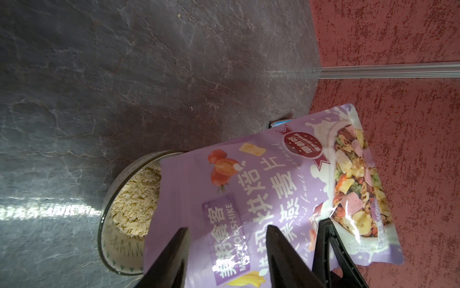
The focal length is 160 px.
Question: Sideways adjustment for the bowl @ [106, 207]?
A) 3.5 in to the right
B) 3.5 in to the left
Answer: B

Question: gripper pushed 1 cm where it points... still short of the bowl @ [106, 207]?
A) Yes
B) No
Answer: A

